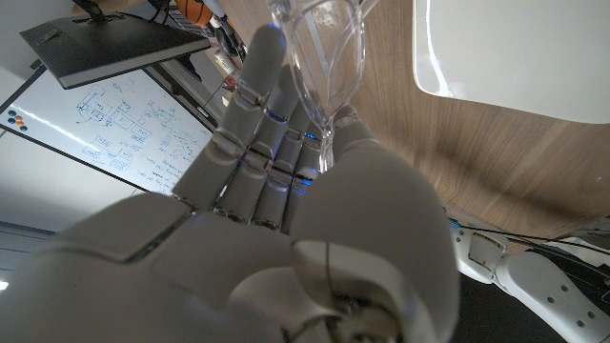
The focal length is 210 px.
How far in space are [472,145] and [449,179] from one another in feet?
0.45

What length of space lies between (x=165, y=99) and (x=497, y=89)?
208.1 cm

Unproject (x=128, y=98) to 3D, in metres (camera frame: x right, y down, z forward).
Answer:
(-1.287, -0.537, 1.574)

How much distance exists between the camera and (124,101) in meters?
1.56

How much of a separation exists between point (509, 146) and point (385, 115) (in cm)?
19.7

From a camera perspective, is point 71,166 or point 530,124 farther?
point 71,166

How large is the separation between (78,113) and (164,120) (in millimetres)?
505

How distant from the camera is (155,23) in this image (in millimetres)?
716

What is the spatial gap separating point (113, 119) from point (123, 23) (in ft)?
3.92

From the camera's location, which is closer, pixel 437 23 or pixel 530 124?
pixel 437 23

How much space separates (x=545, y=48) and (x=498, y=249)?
0.30 meters

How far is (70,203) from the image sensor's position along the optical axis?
1.75 m

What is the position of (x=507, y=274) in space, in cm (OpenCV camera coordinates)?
(33.2, 14.6, 33.9)

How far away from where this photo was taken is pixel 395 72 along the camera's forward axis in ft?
1.11

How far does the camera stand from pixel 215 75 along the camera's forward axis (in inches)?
73.51

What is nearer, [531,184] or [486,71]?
[486,71]

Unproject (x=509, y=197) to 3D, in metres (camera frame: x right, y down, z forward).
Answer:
(0.398, 0.037, 0.403)

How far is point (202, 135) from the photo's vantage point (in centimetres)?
207.3

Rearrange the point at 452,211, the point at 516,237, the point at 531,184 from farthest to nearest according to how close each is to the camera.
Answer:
the point at 452,211 → the point at 516,237 → the point at 531,184

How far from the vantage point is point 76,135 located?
57.46 inches

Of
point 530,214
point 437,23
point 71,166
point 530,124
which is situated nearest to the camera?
point 437,23

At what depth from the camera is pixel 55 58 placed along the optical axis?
508 mm

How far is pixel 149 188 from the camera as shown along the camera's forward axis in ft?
6.22
